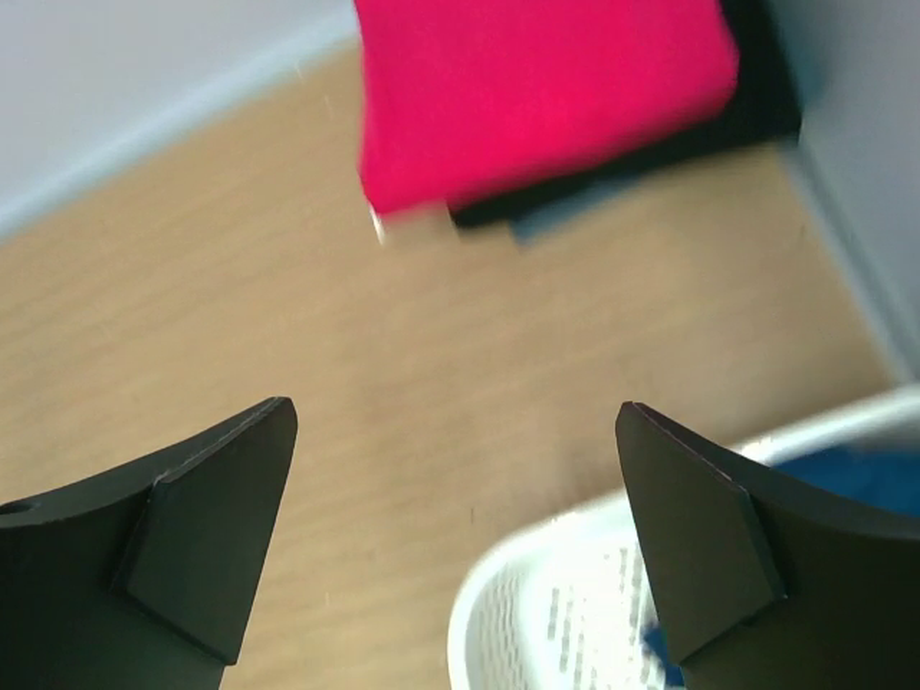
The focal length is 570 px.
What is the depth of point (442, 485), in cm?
42.8
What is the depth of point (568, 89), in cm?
35.3
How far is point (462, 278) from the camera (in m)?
0.45
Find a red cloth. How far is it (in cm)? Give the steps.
Location: (493, 97)
Edge pixels: (366, 107), (726, 100)
Span in pixels = √((726 - 366)² + (107 - 100)²) = 360 px
Physical span ≈ 23.6 cm
Distance = focal length × physical span / span in pixels = 570 × 23.6 / 360 = 37.4 cm
